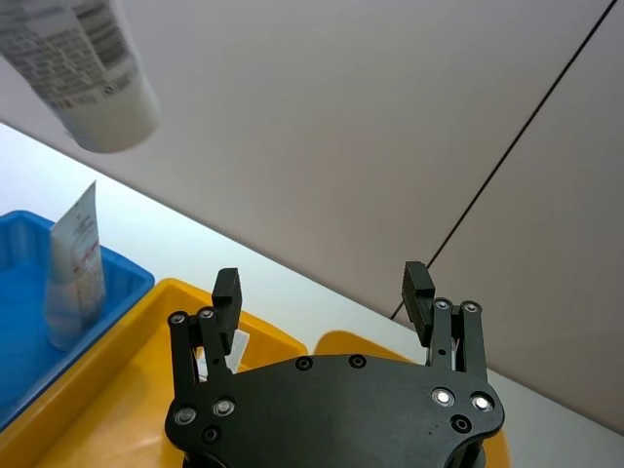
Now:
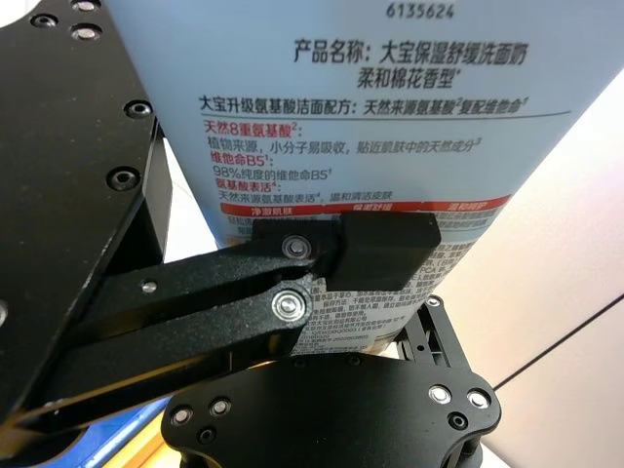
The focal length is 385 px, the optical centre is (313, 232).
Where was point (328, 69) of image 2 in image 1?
out of view
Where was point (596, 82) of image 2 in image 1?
out of view
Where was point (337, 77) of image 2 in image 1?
out of view
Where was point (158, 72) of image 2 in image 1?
out of view
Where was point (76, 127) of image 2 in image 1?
out of view
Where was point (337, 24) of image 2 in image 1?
out of view
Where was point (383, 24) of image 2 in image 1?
out of view
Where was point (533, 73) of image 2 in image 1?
out of view
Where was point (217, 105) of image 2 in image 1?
out of view
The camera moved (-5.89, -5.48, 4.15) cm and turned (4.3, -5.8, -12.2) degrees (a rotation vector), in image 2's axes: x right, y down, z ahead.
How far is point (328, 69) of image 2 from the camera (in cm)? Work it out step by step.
Match in image 1: out of view, so can't triangulate
Estimated depth ≈ 5.7 cm
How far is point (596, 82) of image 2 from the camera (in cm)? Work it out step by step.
Match in image 1: out of view, so can't triangulate
Estimated depth ≈ 6.0 cm
